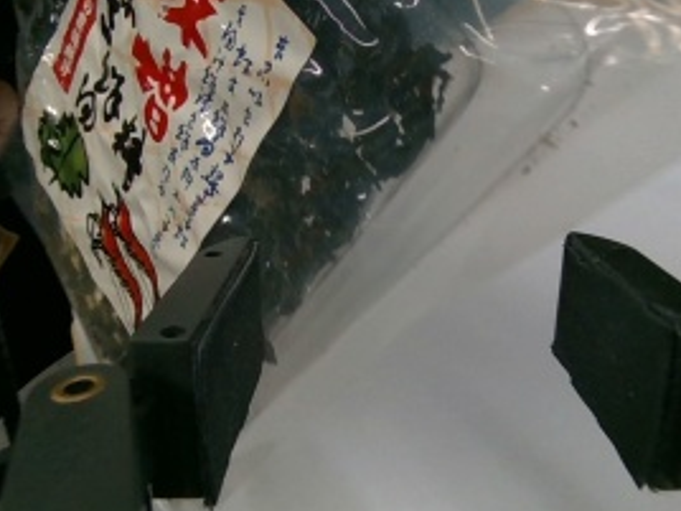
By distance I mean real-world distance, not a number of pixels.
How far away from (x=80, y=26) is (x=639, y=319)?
173 mm

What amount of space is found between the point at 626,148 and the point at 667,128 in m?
0.028

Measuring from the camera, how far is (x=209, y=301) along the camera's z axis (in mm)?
78

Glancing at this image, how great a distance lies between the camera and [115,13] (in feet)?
0.520

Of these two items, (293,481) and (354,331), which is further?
(354,331)

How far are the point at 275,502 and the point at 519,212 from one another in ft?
0.662

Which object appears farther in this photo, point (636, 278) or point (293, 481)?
point (293, 481)

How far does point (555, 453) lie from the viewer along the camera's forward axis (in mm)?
214

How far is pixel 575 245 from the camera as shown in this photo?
95 millimetres

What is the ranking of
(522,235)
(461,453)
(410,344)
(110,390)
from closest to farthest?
(110,390) → (461,453) → (410,344) → (522,235)

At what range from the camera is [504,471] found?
0.712 feet

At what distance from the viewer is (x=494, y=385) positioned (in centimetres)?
24.7

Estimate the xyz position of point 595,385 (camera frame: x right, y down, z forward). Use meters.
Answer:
(0.041, 0.021, 0.088)

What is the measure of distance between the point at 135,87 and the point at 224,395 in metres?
0.114

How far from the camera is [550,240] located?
29.4 cm

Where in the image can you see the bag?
(336, 95)

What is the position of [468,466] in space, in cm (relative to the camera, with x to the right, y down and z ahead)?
(5.2, 8.6, 22.5)

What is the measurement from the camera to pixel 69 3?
170 millimetres
